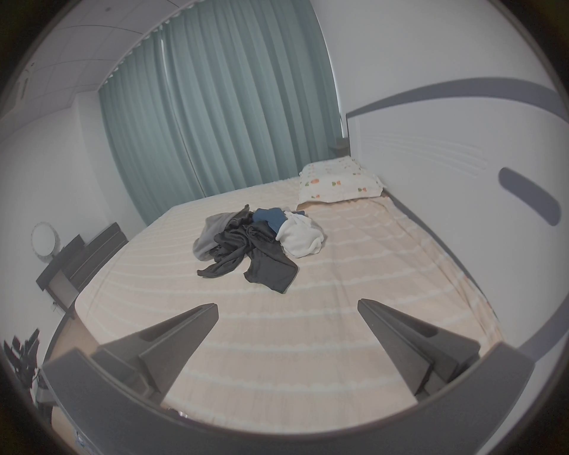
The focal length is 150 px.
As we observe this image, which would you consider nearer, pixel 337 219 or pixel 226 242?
pixel 226 242

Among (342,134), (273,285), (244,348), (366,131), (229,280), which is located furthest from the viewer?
(342,134)

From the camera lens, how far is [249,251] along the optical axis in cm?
53.6

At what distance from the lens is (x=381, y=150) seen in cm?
60.8

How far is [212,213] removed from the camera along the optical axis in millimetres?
1001

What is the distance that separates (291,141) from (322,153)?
35.4 centimetres

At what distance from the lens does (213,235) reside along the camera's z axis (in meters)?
0.549

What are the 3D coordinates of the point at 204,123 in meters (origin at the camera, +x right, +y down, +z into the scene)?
(-0.847, -1.107, 1.321)

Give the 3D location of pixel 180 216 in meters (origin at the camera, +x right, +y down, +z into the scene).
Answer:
(-0.888, -0.096, 1.160)

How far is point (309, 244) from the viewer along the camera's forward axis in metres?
0.460

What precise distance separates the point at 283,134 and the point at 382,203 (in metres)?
1.193

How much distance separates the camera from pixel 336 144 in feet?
4.345

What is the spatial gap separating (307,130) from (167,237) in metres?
1.520

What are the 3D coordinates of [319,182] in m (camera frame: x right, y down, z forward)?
(0.177, -0.229, 0.745)

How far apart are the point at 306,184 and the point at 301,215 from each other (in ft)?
1.036

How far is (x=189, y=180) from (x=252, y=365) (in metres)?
2.024

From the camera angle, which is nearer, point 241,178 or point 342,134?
point 342,134

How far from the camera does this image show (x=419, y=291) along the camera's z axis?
268mm

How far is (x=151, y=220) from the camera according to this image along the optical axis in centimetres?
215.6

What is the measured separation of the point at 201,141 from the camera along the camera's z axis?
1.430 meters

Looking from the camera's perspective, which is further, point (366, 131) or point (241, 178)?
point (241, 178)

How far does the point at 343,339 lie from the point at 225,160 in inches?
70.11

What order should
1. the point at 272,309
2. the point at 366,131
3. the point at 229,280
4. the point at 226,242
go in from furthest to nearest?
the point at 366,131 > the point at 226,242 > the point at 229,280 > the point at 272,309
